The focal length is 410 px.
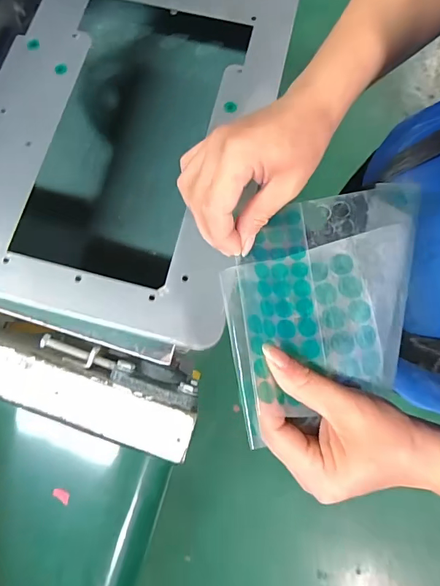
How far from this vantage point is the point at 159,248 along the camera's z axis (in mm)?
464

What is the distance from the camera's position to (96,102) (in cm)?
48.3

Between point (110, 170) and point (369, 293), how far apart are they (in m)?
0.343

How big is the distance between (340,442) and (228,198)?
14.5cm

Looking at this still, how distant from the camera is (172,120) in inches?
19.20

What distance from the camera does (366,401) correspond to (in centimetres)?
24.9

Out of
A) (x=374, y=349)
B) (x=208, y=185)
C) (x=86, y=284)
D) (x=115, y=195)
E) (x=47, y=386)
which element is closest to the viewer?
(x=208, y=185)

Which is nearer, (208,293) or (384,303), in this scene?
(384,303)

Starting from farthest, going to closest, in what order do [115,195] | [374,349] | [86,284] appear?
[115,195] > [86,284] > [374,349]

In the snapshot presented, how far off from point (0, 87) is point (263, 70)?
24.1 cm

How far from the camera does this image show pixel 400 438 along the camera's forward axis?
0.249 meters

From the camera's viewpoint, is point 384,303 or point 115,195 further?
point 115,195

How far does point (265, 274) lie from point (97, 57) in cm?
40.9

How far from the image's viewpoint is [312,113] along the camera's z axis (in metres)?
0.239

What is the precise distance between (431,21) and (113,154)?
0.354 m

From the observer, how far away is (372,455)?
0.795 ft

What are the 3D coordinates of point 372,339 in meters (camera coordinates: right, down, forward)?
(0.094, 0.023, 0.273)

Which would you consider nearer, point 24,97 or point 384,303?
point 384,303

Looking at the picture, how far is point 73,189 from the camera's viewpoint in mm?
462

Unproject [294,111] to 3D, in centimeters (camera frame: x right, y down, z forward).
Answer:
(4.5, -11.4, 23.9)

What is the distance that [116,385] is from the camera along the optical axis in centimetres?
43.5

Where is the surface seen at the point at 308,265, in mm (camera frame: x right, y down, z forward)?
(59, -23, 283)

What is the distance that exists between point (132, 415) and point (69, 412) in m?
0.062
